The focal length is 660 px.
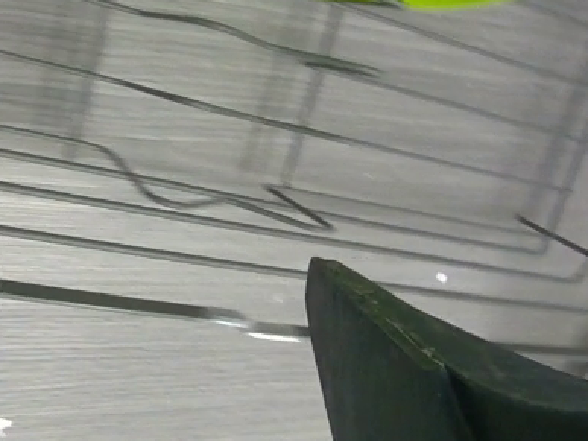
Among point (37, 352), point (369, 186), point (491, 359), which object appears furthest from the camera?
point (369, 186)

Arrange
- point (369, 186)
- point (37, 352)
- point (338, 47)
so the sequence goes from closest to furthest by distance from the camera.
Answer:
point (37, 352) → point (338, 47) → point (369, 186)

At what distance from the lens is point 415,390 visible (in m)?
0.092

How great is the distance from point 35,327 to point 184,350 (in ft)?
0.282

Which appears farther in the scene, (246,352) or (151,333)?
(246,352)

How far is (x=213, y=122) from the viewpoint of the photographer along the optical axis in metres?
0.325

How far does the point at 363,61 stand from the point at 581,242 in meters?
0.227

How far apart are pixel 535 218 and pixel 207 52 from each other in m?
0.256

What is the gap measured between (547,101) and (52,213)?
302 millimetres

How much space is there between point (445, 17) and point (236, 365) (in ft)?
0.740

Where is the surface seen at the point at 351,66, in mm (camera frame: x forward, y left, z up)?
(353, -28, 81)

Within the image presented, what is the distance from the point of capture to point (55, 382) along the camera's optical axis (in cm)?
33.4

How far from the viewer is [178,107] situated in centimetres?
31.3

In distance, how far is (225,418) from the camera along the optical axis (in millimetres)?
398

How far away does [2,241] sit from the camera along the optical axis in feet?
0.961

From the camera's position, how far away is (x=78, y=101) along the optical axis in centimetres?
28.8

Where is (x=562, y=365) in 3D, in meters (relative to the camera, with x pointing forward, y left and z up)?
(0.530, -0.190, -0.104)

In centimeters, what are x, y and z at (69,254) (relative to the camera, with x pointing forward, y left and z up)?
(31.2, 11.1, -1.7)

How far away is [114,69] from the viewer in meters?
0.291

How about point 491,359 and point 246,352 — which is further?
point 246,352

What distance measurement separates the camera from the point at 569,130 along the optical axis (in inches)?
17.54

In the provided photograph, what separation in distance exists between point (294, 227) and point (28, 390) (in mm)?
167

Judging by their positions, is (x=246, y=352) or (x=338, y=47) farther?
(x=246, y=352)
